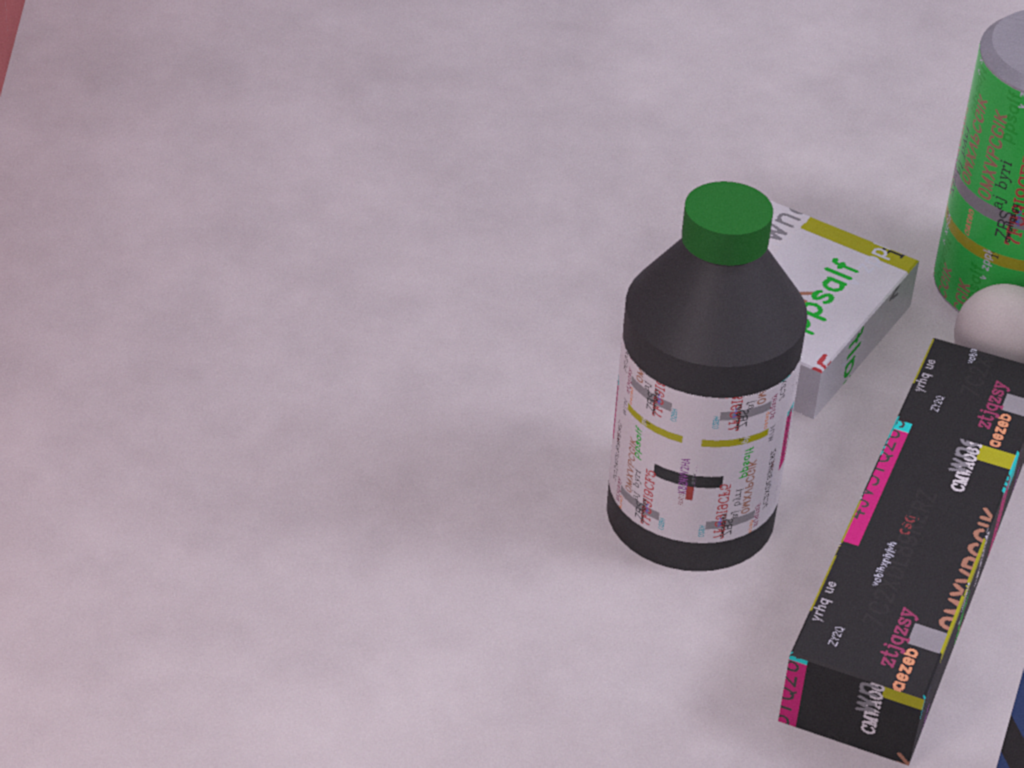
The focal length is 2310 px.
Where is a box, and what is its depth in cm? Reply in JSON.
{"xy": [910, 557], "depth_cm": 80.7}
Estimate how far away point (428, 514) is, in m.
0.864
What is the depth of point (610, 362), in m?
0.934
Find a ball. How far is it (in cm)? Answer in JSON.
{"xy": [993, 322], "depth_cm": 90.9}
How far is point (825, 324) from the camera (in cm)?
91.8
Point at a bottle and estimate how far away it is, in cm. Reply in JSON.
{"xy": [706, 388], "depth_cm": 78.9}
